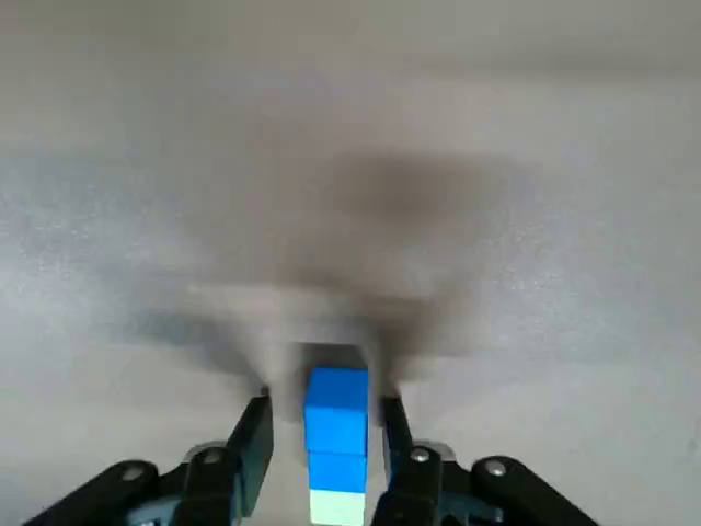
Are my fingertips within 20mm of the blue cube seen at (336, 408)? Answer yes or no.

no

